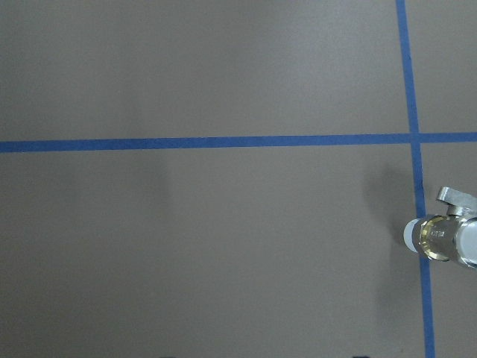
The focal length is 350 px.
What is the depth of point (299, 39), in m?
0.344
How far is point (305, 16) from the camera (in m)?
0.347
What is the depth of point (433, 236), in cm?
29.6
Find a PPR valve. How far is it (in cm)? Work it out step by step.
Position in the image: (441, 238)
Opposite edges: (438, 260), (453, 188)
Apparent size = √((453 − 438)² + (260 − 188)²) = 74 px
Real size ≈ 6.4 cm
Distance = focal length × real size ÷ apparent size = 350 × 6.4 ÷ 74 = 30.3 cm
